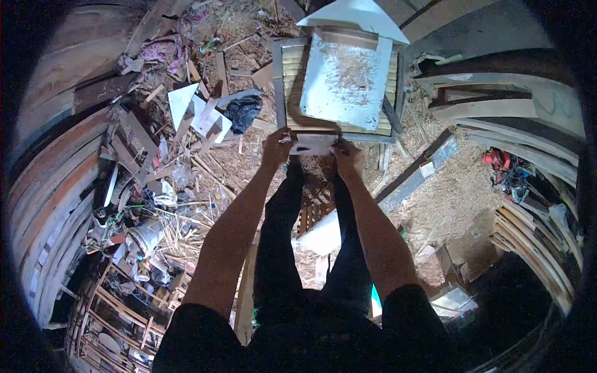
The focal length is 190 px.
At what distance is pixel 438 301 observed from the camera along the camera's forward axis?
943 mm

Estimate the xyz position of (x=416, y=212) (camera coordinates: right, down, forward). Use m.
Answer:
(0.820, 0.146, 1.183)

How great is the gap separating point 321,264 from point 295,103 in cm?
132.0

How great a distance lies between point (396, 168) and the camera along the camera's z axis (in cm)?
98.4

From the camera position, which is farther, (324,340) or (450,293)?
(450,293)

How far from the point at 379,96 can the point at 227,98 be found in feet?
2.488

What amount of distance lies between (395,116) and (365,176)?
1.894ft

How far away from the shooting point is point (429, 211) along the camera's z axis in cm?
115.6

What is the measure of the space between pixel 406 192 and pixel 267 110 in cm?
92.8

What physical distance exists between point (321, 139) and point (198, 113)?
73.9 cm

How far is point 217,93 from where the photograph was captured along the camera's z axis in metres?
0.829

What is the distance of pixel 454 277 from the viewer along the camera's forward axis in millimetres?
1178

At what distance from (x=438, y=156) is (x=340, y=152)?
2.393 ft

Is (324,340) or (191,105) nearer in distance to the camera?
(324,340)

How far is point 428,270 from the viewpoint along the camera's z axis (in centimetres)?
140.4

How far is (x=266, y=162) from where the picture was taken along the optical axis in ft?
1.521

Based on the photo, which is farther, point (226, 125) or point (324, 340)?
point (226, 125)

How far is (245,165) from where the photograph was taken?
3.562ft

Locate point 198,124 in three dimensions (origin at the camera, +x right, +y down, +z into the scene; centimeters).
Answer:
(-57.4, -38.1, 90.6)

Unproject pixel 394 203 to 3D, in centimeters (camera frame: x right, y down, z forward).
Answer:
(57.4, 6.9, 107.9)

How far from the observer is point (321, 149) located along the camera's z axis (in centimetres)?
55.0
